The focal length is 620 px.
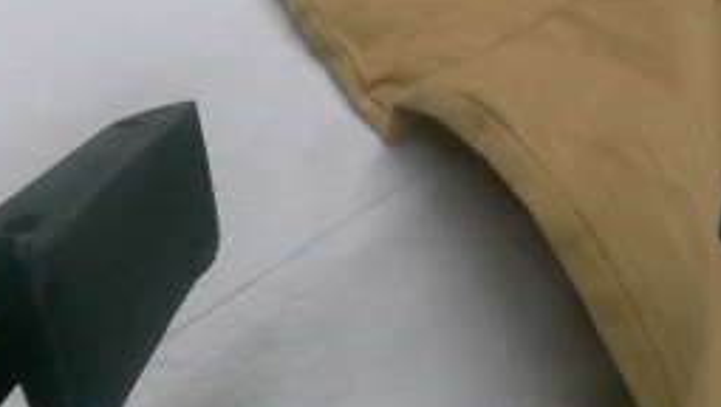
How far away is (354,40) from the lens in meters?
0.175

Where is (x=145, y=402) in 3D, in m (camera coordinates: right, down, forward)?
(-0.044, 0.041, 0.132)

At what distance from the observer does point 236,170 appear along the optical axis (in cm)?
15.9

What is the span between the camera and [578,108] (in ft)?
0.415

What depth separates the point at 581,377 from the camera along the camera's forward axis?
0.464 feet

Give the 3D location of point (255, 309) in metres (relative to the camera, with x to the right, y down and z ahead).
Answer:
(-0.023, 0.024, 0.143)

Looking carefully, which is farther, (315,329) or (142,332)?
(315,329)

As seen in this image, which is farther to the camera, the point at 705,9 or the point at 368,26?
the point at 368,26

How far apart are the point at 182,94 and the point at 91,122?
23mm

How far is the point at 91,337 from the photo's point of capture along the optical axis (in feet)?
0.241

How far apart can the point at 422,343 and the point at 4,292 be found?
9.4 cm

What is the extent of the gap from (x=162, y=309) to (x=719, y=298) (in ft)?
0.445

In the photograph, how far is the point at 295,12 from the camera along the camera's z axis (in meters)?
0.181

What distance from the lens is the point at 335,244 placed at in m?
0.152

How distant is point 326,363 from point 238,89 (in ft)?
0.256

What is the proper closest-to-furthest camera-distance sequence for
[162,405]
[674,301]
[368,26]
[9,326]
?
[9,326] → [674,301] → [162,405] → [368,26]

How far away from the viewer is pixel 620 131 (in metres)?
0.122

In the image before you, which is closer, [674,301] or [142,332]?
[142,332]

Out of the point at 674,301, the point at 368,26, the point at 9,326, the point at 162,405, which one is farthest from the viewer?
the point at 368,26

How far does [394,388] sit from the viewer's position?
0.137 metres

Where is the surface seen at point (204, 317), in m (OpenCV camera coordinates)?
(-0.034, 0.025, 0.141)

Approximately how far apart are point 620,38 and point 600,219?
6.3 centimetres

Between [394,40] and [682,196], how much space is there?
93mm
